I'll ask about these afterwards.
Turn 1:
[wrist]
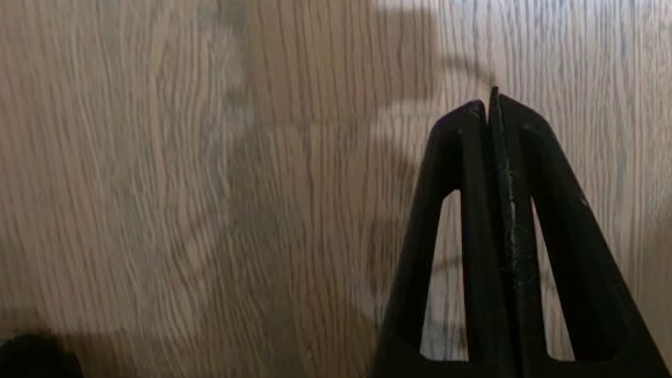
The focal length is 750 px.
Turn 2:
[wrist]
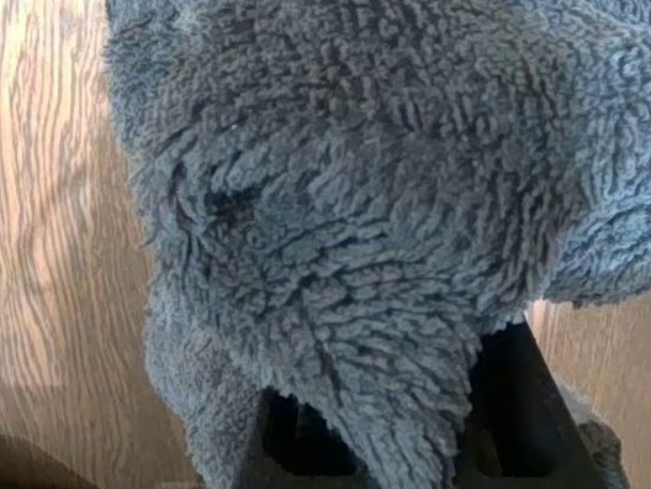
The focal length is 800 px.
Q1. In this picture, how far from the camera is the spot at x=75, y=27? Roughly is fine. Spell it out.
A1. forty-four centimetres

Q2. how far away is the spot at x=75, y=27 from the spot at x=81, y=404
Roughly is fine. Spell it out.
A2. twenty-five centimetres

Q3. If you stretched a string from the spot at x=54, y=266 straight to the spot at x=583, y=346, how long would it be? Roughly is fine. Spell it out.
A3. thirty-five centimetres

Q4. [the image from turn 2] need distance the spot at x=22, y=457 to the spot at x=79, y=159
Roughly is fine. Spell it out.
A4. twenty-three centimetres

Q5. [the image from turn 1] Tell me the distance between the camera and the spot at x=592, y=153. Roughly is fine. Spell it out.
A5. fifty centimetres

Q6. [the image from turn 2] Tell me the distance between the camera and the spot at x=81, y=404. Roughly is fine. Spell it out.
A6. fifty-three centimetres

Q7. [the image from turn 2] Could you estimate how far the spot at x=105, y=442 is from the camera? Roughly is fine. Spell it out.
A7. fifty-five centimetres

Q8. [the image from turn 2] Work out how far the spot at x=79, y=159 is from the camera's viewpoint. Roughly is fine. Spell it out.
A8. forty-seven centimetres

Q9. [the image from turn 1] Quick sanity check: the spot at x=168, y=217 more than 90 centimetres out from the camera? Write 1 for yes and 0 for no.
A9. 0

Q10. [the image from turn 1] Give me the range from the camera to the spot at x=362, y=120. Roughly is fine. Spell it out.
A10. fifty-one centimetres

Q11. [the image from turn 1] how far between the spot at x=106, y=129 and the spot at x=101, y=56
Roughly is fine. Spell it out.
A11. five centimetres

